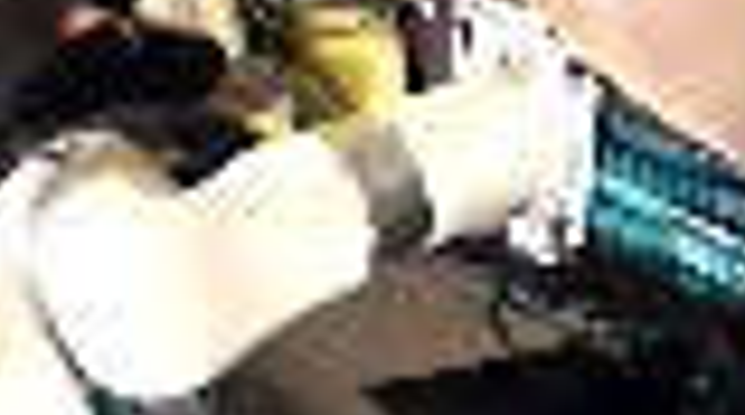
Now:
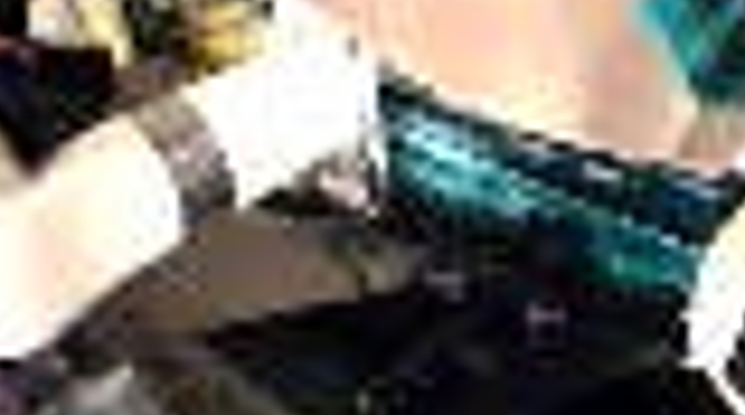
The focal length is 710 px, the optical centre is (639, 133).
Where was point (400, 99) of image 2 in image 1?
[619, 143]
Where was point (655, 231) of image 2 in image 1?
out of view
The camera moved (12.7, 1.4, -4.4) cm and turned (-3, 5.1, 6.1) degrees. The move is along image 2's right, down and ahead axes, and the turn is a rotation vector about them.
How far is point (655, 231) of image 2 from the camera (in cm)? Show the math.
Match in image 1: out of view, so can't triangulate
Depth by eye ≈ 44.4 cm
